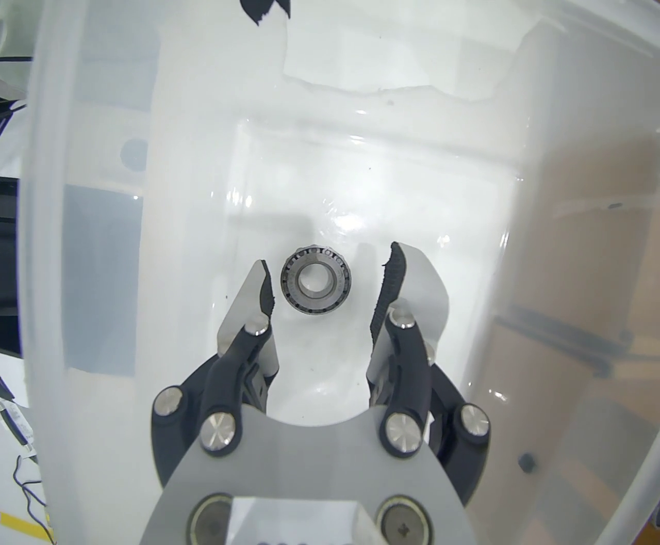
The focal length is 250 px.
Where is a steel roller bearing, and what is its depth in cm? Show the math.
Location: (316, 280)
Edges: (280, 279), (350, 279)
Size in pixels = 350 - 280 = 70 px
Real size: about 3.7 cm
Distance = focal length * real size / size in pixels = 250 * 3.7 / 70 = 13.2 cm
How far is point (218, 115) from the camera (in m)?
0.135
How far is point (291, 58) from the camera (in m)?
0.132
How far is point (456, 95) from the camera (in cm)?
13.5
